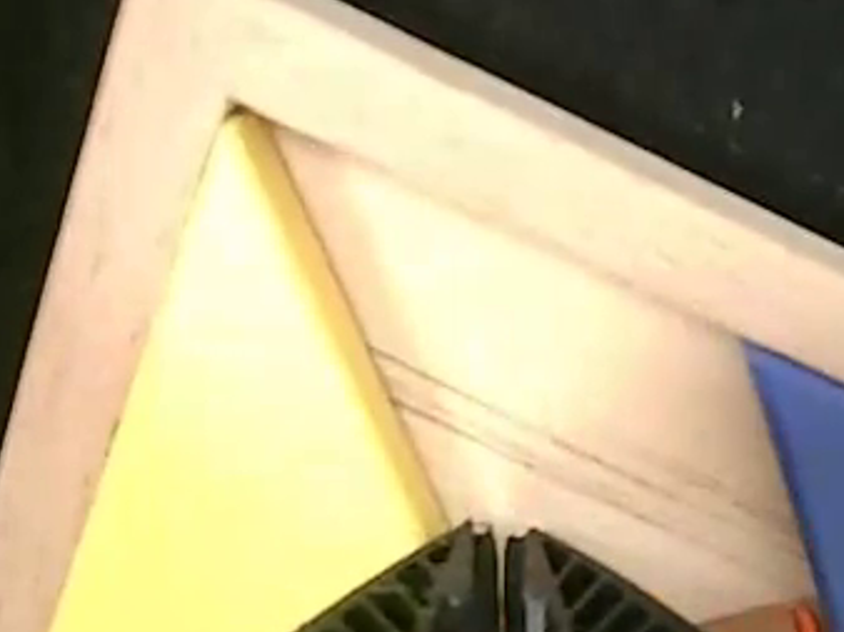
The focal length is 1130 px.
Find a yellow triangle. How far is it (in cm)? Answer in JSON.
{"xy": [260, 490], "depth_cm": 11.9}
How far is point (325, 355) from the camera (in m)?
0.11
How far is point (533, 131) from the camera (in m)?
0.10
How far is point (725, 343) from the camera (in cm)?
11.4
